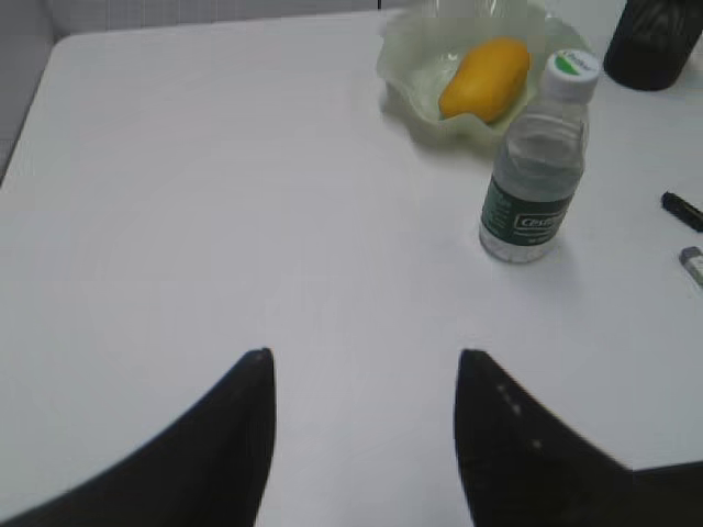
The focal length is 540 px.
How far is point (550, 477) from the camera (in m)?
0.072
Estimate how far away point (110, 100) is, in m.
0.573
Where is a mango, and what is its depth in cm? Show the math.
Location: (487, 85)
Edges: (460, 65), (514, 99)
Size in pixels = sqrt((514 - 460)**2 + (99 - 65)**2) = 64 px
Real size ~ 6.2 cm
Distance = focal length * real size / size in pixels = 540 * 6.2 / 64 = 52.3 cm
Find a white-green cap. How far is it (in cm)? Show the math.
Location: (572, 70)
Edges: (545, 68), (597, 83)
Size in pixels = sqrt((597 - 545)**2 + (83 - 68)**2) = 54 px
Real size ~ 3.0 cm
Distance = focal length * real size / size in pixels = 540 * 3.0 / 54 = 30.0 cm
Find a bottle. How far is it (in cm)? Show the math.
Location: (538, 167)
Edges: (501, 143), (583, 167)
Size in pixels = sqrt((583 - 501)**2 + (167 - 143)**2) = 85 px
Real size ~ 5.6 cm
Distance = focal length * real size / size in pixels = 540 * 5.6 / 85 = 35.6 cm
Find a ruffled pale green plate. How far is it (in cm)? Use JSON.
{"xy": [423, 52], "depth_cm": 58.8}
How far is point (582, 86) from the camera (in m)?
0.314
